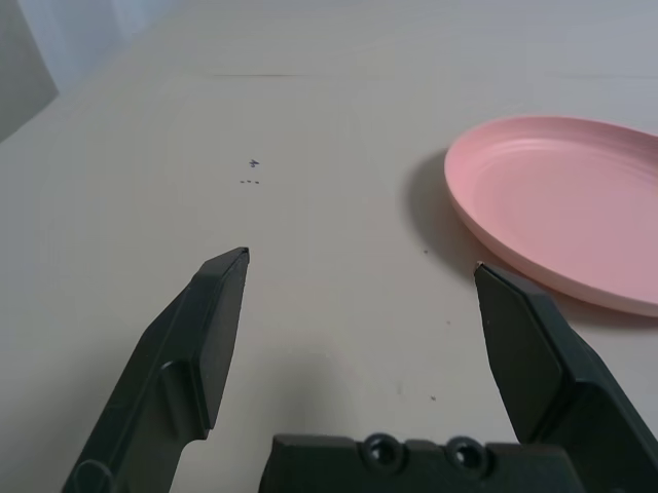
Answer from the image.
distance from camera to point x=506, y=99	377 millimeters
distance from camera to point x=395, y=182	294 millimeters
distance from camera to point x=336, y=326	210 millimeters
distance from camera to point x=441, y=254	243 millimeters
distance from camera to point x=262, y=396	184 millimeters
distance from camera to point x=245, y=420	177 millimeters
